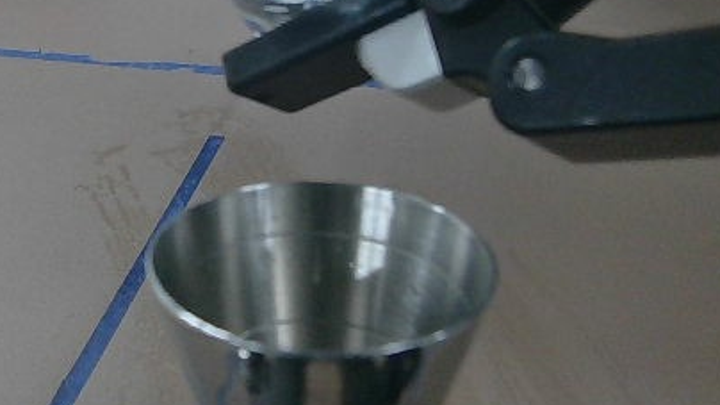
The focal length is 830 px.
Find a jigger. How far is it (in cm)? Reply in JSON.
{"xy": [323, 302], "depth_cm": 19.3}
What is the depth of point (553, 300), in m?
0.382
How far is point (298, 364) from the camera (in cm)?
13.2
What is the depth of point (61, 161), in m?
0.519
